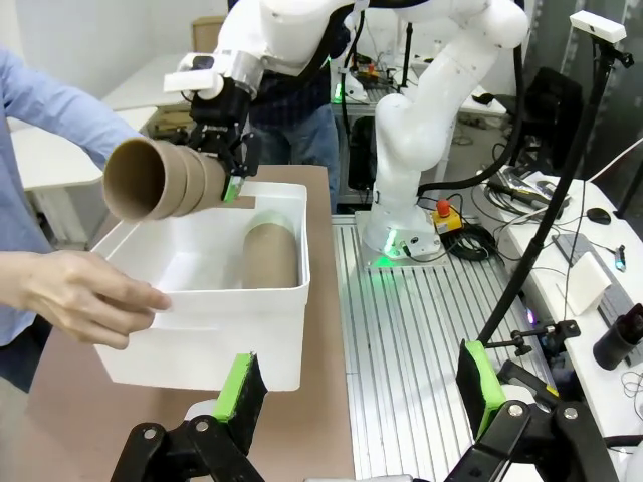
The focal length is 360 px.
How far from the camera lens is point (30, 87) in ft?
1.520

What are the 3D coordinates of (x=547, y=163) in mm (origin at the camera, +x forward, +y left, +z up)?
(2668, -1928, 733)

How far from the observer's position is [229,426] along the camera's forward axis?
0.097 m

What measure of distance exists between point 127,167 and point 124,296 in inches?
6.52

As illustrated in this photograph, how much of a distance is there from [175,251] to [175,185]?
11.58 inches

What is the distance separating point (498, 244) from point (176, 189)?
0.958 meters

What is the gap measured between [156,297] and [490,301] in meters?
0.847

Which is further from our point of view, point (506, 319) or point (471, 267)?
point (471, 267)

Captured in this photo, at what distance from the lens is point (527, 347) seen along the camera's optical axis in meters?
0.677

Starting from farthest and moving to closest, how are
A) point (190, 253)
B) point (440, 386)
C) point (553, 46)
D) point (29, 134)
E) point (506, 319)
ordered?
point (553, 46) > point (29, 134) > point (506, 319) > point (440, 386) > point (190, 253)

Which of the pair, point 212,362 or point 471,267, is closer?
point 212,362

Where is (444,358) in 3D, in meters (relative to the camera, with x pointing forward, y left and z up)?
(0.764, -0.274, -0.248)

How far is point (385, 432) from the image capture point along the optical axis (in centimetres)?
64.3

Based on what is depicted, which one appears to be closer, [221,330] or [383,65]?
[221,330]

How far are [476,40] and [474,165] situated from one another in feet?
8.489

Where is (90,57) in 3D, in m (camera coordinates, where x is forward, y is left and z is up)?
(1.804, 1.509, 1.243)

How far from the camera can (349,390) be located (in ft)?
2.328

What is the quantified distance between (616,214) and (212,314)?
143.1 centimetres

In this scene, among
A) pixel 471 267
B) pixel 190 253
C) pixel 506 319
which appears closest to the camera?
pixel 190 253

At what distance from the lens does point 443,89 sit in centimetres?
63.7

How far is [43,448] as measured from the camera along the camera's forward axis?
0.414m

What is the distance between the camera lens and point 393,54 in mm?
2585

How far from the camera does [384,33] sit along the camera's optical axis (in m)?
2.590
